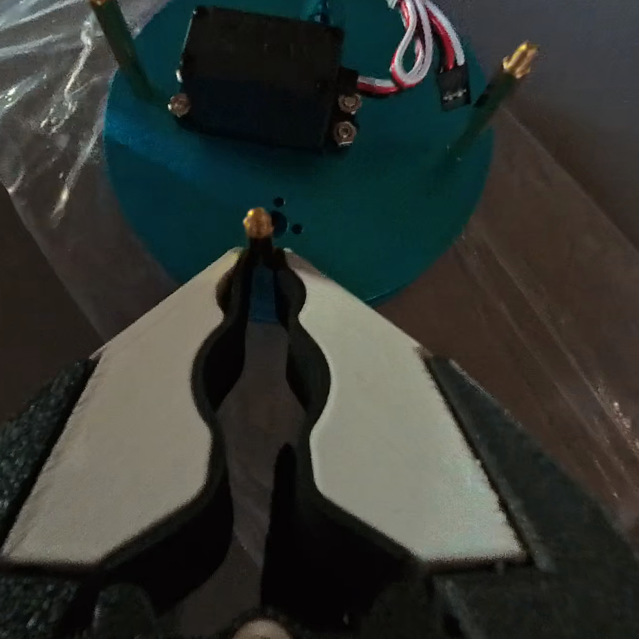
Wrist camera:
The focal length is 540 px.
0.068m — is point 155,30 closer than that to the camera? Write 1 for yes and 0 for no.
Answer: 0
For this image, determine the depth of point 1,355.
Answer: 18.5cm
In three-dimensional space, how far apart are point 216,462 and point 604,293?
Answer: 17.8cm
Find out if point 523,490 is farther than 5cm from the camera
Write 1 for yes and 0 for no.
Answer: 1
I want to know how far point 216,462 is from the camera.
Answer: 7.5cm
